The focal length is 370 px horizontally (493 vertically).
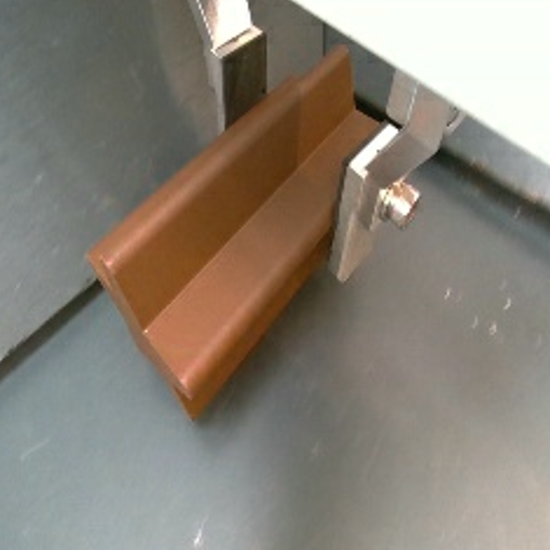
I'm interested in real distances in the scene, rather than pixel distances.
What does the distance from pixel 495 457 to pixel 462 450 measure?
0.42 inches

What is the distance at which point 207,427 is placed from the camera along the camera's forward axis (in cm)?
13.2

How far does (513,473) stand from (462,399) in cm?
2.3

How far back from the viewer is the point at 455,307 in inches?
6.06

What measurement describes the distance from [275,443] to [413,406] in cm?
5.1

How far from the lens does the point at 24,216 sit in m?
0.140

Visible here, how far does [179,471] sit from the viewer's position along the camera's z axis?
0.409 ft

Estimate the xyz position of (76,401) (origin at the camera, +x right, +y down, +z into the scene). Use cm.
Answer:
(-7.5, 3.6, 13.7)

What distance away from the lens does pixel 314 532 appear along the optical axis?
11.6 centimetres

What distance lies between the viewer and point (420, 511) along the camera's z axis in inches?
4.65

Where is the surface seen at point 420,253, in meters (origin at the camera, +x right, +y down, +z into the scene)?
(0.066, -0.007, 0.168)

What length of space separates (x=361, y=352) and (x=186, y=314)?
0.231 ft

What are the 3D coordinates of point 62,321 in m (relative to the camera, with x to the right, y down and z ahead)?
(-0.091, 0.015, 0.153)

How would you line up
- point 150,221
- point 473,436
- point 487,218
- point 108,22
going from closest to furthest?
point 150,221
point 473,436
point 108,22
point 487,218

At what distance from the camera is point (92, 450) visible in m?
0.128

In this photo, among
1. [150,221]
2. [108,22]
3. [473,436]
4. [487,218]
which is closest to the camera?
[150,221]

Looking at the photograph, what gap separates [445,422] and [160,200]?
0.113m

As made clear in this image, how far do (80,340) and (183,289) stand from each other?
0.061 metres

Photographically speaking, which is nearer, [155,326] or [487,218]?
[155,326]

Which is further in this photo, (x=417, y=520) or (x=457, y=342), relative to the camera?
(x=457, y=342)

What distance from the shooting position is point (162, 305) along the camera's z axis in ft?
0.376

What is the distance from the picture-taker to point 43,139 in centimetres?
14.3

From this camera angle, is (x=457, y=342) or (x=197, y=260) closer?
(x=197, y=260)
